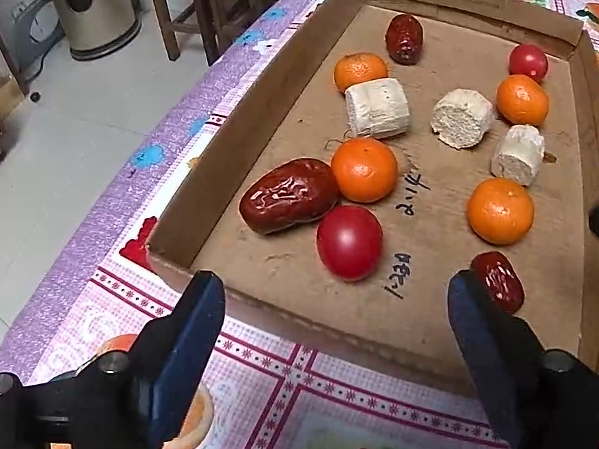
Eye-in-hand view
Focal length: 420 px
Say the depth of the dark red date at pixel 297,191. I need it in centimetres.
about 19.3 centimeters
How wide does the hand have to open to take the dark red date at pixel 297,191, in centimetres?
about 2.9 centimeters
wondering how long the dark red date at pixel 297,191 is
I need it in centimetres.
about 4.8 centimeters
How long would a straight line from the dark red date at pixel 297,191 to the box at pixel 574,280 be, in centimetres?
about 15.0 centimeters
